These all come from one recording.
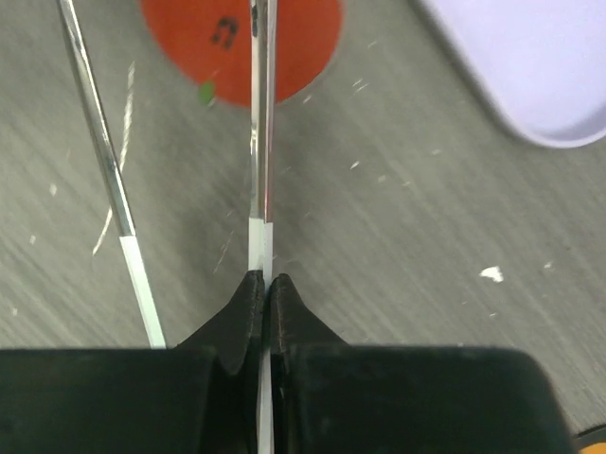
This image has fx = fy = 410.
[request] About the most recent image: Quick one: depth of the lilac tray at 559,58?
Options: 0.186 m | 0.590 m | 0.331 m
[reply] 0.186 m
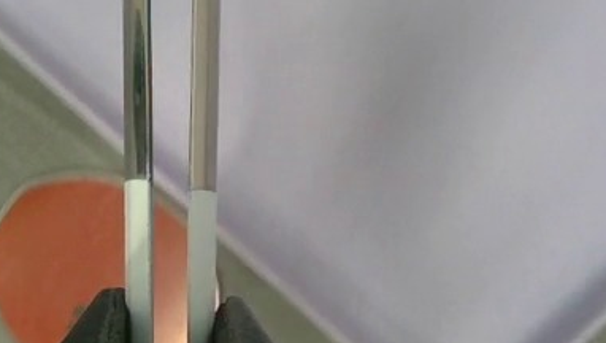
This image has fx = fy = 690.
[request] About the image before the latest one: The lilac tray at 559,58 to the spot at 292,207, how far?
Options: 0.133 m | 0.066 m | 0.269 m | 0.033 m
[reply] 0.133 m
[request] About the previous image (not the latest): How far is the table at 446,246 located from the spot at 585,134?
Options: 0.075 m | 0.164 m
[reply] 0.075 m
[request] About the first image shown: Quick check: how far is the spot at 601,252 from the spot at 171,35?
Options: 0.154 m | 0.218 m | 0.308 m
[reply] 0.218 m
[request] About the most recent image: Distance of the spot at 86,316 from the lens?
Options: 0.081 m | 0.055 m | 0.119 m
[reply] 0.119 m
